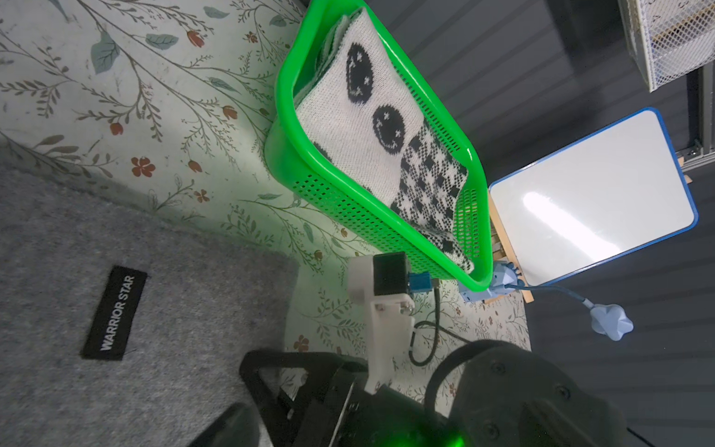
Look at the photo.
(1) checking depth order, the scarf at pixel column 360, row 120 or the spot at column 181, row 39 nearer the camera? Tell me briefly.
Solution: Looks like the spot at column 181, row 39.
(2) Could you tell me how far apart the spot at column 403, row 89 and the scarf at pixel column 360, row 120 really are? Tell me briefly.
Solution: Somewhere around 89 millimeters.
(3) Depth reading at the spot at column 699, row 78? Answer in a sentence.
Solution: The spot at column 699, row 78 sits about 519 millimeters away.
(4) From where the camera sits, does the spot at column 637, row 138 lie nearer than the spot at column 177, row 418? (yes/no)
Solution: No.
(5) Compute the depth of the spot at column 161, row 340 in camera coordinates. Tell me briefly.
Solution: 199 millimeters or so.
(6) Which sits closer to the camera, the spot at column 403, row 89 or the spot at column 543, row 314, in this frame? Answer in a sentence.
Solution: It looks like the spot at column 403, row 89 is nearer.
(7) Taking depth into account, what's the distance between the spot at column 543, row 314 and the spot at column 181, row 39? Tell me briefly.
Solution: approx 883 millimeters
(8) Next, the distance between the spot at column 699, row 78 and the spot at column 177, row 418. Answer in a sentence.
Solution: I'd say 870 millimeters.
